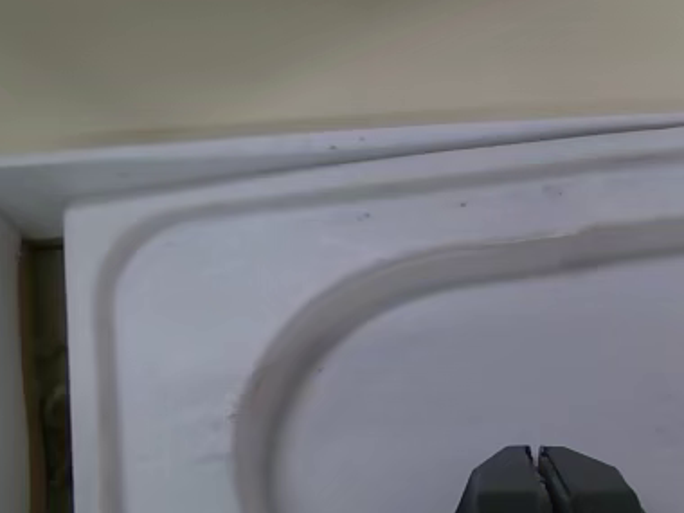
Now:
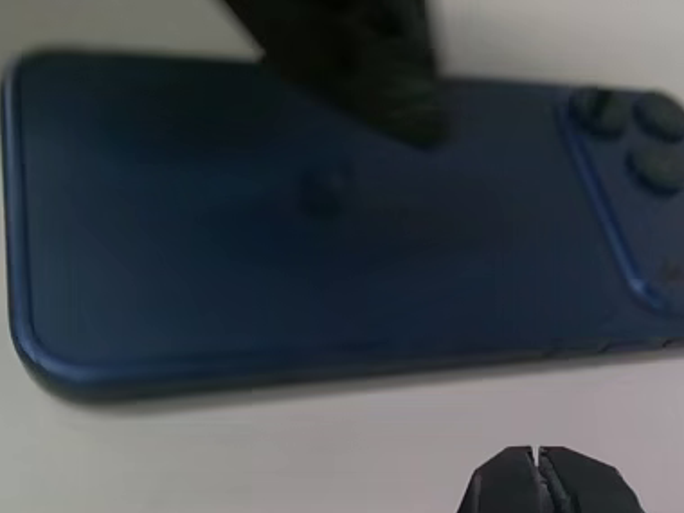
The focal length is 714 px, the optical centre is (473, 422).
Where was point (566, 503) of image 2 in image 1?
on the gripper
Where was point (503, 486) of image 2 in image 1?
on the gripper
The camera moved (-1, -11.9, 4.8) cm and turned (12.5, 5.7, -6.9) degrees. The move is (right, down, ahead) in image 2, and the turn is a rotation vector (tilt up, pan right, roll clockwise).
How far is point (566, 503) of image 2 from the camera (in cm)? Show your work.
Match in image 1: it moves with the camera, so can't triangulate
Depth: about 7.7 cm
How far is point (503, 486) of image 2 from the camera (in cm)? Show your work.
Match in image 1: it moves with the camera, so can't triangulate
Depth: about 8.0 cm
